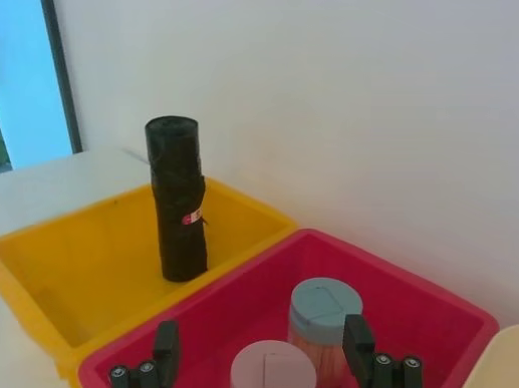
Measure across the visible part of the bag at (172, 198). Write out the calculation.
True size ≈ 4.4 cm
Edges: (155, 201), (204, 195)
Apparent size = √((204 - 155)² + (201 - 195)²) = 49 px
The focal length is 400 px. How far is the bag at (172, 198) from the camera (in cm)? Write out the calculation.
Depth = focal length · true size / apparent size = 400 · 4.4 / 49 = 35.9 cm
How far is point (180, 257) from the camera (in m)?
0.39
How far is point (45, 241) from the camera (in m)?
0.39
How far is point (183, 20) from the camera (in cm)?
45.6
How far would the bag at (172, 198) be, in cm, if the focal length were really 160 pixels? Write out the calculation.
Depth = focal length · true size / apparent size = 160 · 4.4 / 49 = 14.4 cm
